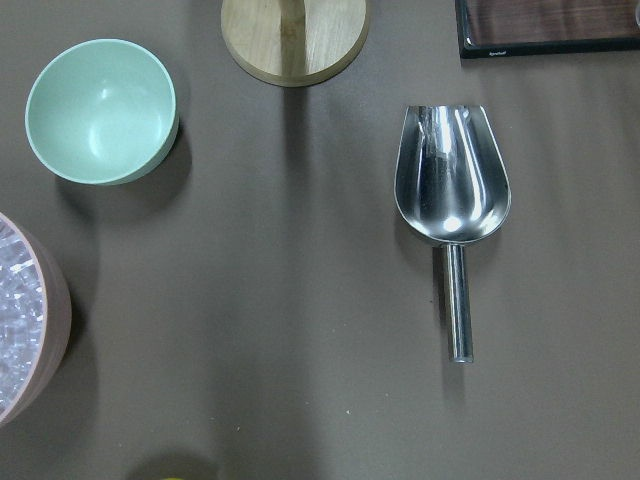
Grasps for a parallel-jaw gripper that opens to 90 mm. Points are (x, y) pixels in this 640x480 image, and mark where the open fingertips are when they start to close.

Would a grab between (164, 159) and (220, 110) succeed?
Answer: No

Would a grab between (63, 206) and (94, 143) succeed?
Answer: Yes

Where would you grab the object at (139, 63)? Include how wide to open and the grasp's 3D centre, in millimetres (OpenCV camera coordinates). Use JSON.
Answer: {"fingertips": [[124, 122], [184, 76]], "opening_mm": 71, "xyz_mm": [-156, -131, 435]}

